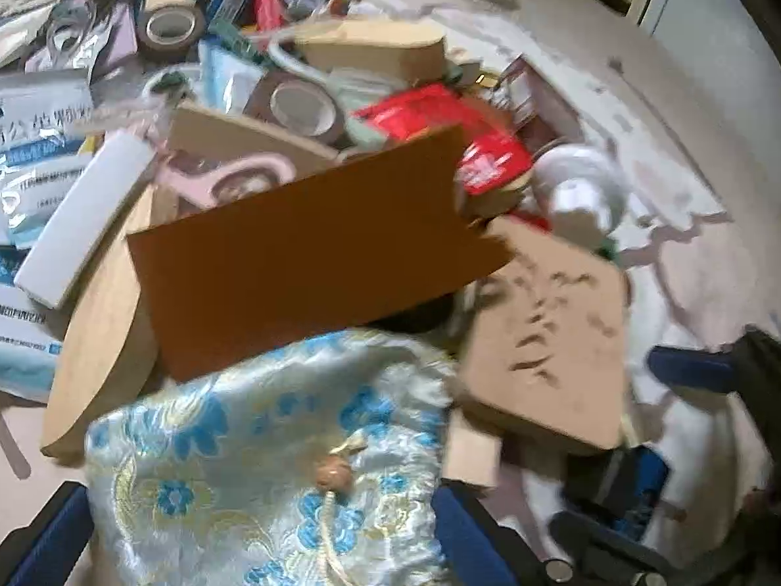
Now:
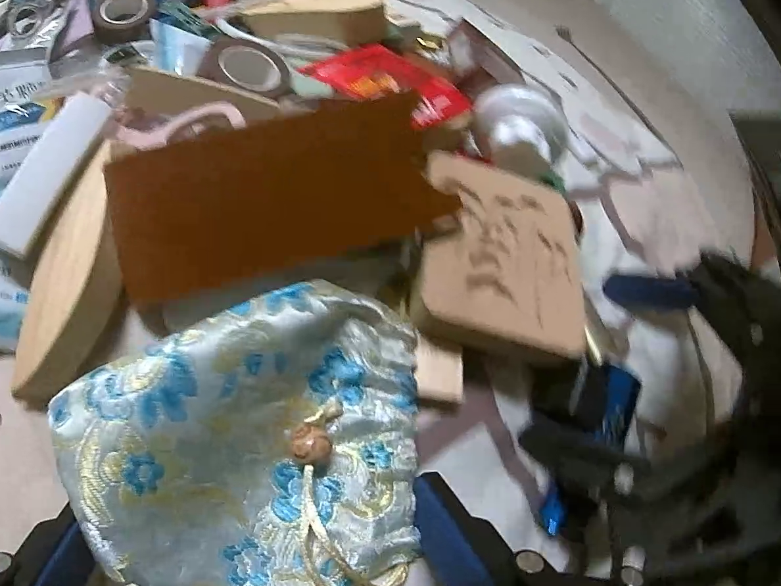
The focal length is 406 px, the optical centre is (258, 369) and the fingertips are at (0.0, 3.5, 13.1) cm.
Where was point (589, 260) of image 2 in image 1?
[634, 332]
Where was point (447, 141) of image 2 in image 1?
[502, 202]
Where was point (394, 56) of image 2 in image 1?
[451, 98]
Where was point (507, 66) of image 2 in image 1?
[564, 111]
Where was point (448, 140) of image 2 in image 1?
[503, 201]
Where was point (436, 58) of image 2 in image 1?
[493, 100]
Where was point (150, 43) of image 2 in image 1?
[197, 68]
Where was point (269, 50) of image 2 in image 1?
[322, 88]
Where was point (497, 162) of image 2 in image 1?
[554, 228]
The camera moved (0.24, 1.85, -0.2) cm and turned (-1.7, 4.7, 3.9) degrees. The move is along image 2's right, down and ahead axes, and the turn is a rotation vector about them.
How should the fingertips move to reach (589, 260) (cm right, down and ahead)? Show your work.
Same point in image 1: (634, 332)
Lens distortion: too large to triangulate
Estimated depth ≈ 13.7 cm
Right of the camera ≈ 15.5 cm
Down from the camera ≈ -5.1 cm
From the fingertips = (right, down, depth) − fingertips = (15.5, -5.1, 13.7) − (0.0, 3.5, 13.1) = (15.5, -8.6, 0.6) cm
Between the fingers? no
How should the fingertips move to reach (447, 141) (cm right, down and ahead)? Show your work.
Same point in image 1: (502, 202)
Lens distortion: too large to triangulate
Estimated depth ≈ 13.7 cm
Right of the camera ≈ 7.9 cm
Down from the camera ≈ -9.6 cm
From the fingertips = (right, down, depth) − fingertips = (7.9, -9.6, 13.7) − (0.0, 3.5, 13.1) = (7.9, -13.1, 0.6) cm
Between the fingers? no
